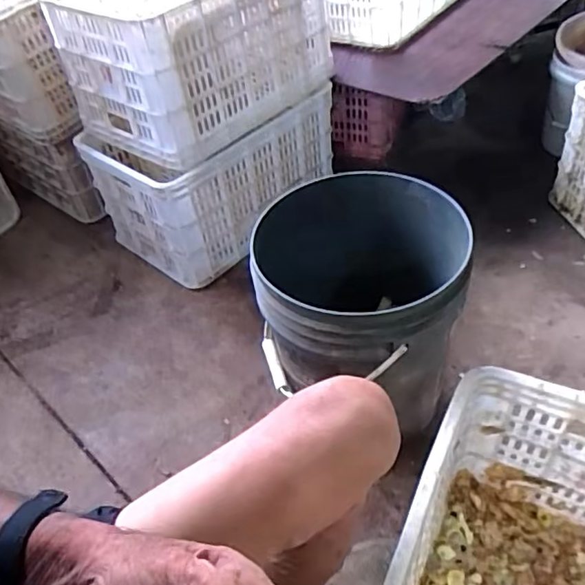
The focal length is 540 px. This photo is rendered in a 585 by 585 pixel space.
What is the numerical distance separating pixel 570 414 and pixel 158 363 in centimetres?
77.2

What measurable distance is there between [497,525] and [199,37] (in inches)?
37.95

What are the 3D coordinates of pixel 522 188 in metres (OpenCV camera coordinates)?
(0.590, -0.265, 1.396)

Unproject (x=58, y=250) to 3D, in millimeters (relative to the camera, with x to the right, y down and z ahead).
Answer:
(-622, -111, 1449)

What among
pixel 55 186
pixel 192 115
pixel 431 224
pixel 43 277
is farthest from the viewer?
pixel 55 186

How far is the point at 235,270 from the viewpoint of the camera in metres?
1.306

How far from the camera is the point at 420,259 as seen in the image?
2.873 ft

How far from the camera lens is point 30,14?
116.1 cm

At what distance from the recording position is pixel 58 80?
1.248m

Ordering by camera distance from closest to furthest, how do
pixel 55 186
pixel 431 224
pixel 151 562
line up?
pixel 151 562 < pixel 431 224 < pixel 55 186

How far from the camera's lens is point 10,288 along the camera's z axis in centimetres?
133.9

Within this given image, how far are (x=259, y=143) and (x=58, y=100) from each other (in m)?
0.490

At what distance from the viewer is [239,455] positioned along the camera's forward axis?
1.464ft

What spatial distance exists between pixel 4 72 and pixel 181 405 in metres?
0.828

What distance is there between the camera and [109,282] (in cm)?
134.1

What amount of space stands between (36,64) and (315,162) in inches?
26.49

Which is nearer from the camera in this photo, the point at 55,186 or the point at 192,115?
the point at 192,115

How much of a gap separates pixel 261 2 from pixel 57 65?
501 millimetres

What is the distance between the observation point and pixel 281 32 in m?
1.173

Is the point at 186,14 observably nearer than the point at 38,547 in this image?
No

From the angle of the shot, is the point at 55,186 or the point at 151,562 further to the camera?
the point at 55,186

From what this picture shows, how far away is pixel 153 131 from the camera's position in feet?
3.550

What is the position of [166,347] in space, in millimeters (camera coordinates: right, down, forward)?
(-267, 117, 1153)
